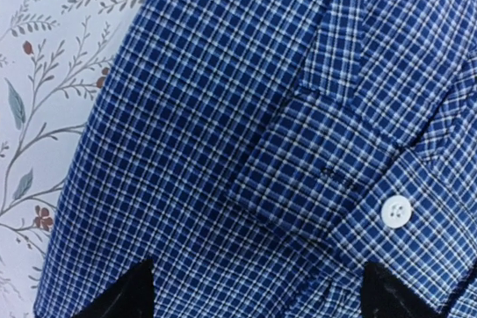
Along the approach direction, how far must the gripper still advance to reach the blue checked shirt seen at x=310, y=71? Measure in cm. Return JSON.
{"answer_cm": 5.1}
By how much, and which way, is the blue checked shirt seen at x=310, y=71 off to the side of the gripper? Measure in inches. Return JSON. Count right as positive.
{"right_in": 0.8}
